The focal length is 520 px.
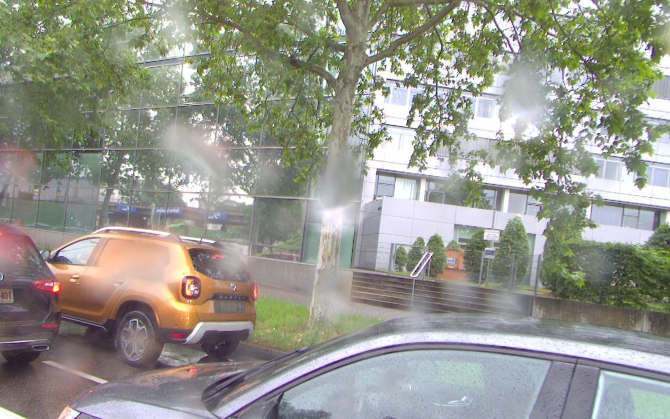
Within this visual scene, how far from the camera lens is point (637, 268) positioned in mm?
15586

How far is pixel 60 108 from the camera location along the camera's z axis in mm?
16878

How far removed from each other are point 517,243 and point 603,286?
481 cm

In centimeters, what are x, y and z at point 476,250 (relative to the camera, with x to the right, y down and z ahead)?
(627, 178, 2370)

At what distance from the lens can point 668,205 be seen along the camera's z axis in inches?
1899

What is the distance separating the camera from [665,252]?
1798 cm

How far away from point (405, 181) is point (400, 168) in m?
2.05

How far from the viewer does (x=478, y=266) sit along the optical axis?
23.6m

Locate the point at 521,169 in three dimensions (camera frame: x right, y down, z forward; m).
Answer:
(3.00, -0.61, 8.82)

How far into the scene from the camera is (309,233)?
67.2 feet

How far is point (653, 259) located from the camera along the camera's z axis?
1789cm

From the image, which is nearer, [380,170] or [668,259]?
[668,259]

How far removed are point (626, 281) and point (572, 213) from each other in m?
8.02

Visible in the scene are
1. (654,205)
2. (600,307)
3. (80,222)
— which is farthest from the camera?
(654,205)

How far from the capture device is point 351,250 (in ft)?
64.2

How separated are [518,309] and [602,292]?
2.49 metres

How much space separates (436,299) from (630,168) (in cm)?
1019

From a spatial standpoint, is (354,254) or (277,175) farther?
(277,175)

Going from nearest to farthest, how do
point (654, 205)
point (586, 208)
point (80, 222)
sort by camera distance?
point (586, 208)
point (80, 222)
point (654, 205)

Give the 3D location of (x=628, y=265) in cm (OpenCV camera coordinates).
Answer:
(846, 161, 1570)

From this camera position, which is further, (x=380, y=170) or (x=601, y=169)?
(x=380, y=170)

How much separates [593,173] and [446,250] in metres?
25.0

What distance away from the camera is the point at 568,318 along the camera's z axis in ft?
52.5
